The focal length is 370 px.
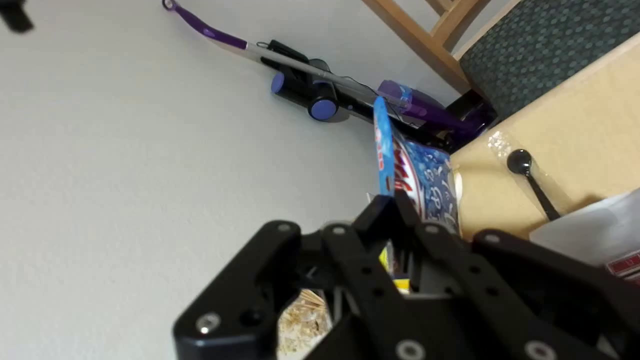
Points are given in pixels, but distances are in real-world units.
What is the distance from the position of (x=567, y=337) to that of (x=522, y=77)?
1.068m

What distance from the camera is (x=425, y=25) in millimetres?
1223

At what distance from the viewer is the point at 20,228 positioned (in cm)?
52.0

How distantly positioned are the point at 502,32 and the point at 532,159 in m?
0.655

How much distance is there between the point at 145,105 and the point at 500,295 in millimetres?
841

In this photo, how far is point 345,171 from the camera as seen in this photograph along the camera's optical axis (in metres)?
1.181

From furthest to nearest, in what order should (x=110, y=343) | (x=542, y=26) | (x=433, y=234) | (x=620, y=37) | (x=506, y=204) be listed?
(x=542, y=26), (x=620, y=37), (x=506, y=204), (x=110, y=343), (x=433, y=234)

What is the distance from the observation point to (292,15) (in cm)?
112.7

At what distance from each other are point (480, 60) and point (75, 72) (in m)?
1.051

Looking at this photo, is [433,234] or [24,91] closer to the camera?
[433,234]

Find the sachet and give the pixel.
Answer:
[434,175]

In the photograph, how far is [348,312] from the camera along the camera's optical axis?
94 mm

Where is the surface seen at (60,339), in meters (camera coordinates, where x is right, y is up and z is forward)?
(-0.343, -0.208, 0.481)

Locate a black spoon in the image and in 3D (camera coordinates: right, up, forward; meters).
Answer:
(520, 163), at (0.322, 0.028, 0.594)

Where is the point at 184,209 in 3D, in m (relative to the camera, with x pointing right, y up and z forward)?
(-0.265, -0.055, 0.709)

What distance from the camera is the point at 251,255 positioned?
0.109m

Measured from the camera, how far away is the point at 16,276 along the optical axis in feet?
1.598

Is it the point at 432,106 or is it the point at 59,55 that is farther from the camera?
the point at 432,106

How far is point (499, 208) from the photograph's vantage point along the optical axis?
604mm
